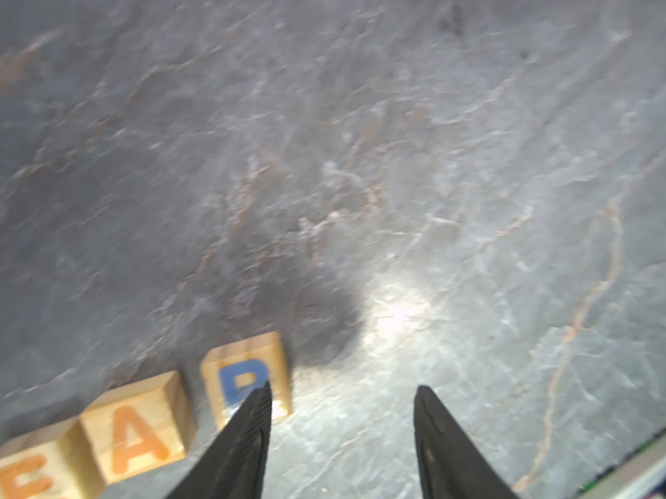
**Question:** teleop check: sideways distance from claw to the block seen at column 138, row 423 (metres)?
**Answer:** 0.072 m left

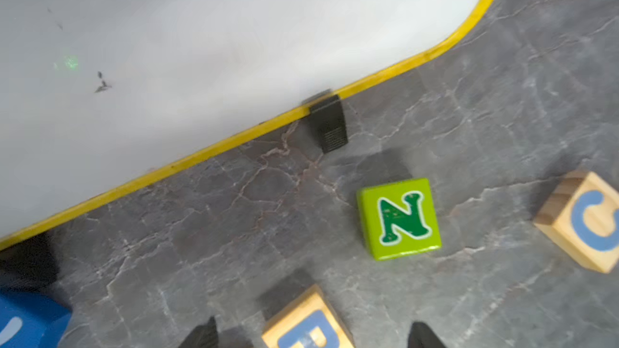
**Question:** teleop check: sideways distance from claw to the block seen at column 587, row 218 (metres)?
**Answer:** 0.122 m right

